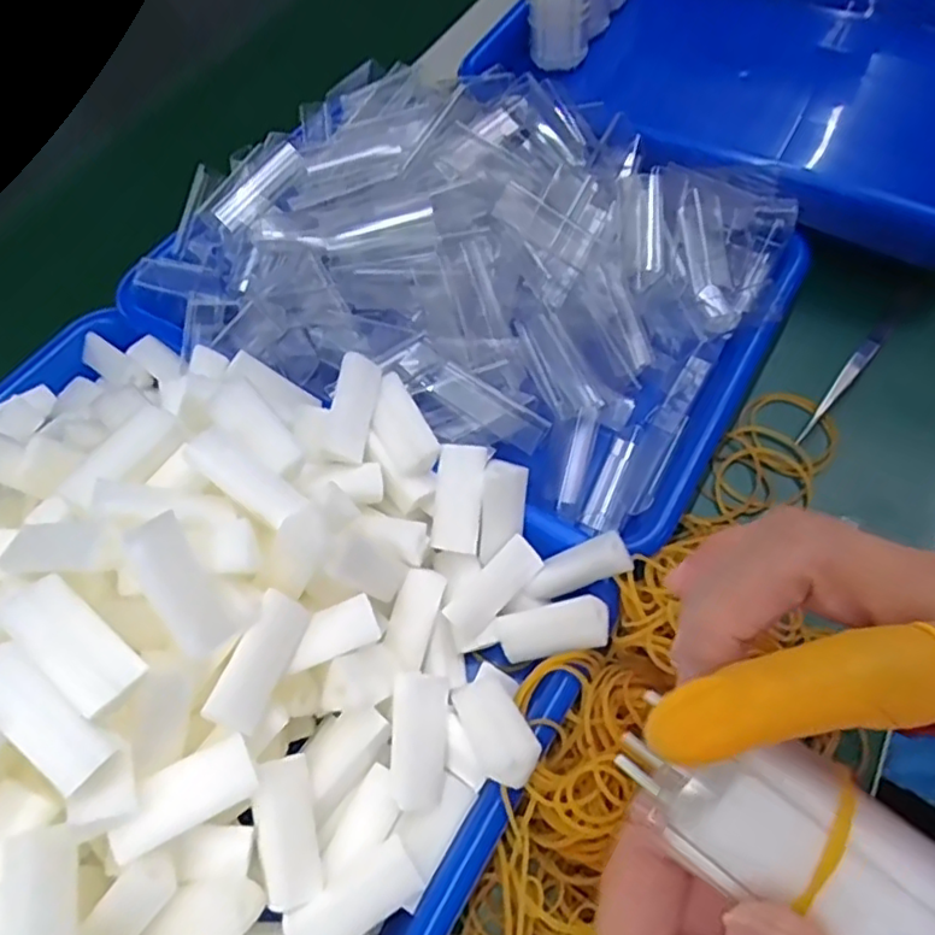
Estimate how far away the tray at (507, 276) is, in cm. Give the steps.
Edges: (197, 175), (718, 407)
True size ~ 31.0 cm
Apparent size = sqrt((718 - 197)**2 + (407 - 175)**2) = 570 px
Focal length ~ 700 px
Distance from the camera = focal length * true size / apparent size = 700 * 31.0 / 570 = 38.1 cm
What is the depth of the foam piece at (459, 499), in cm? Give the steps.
Edges: (465, 445), (451, 552)
True size ~ 4.6 cm
Apparent size = sqrt((465 - 451)**2 + (552 - 445)**2) = 108 px
Distance from the camera = focal length * true size / apparent size = 700 * 4.6 / 108 = 29.8 cm
